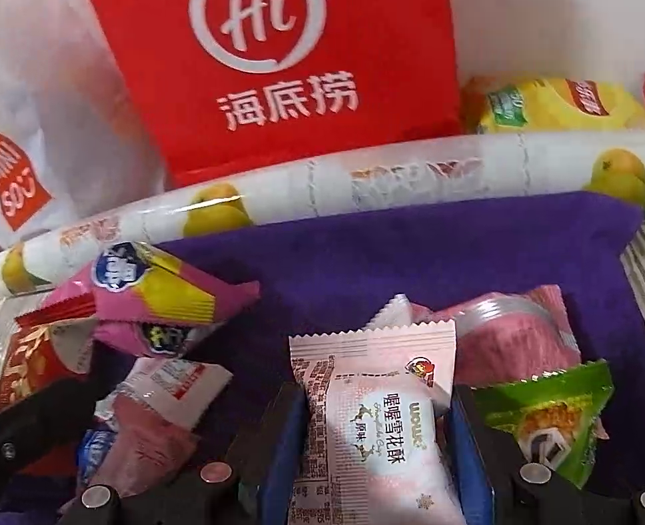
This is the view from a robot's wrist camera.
Along the viewing direction, how far away is pixel [57, 235]?
Approximately 29.8 centimeters
From where this photo was taken, how far away is pixel [47, 288]?
Approximately 33.2 centimeters
need distance pixel [280, 51] to pixel [318, 517]
Approximately 23.9 centimeters
Is the distance from the camera to pixel [280, 51] smaller than the distance from the camera to pixel [174, 143]?
Yes
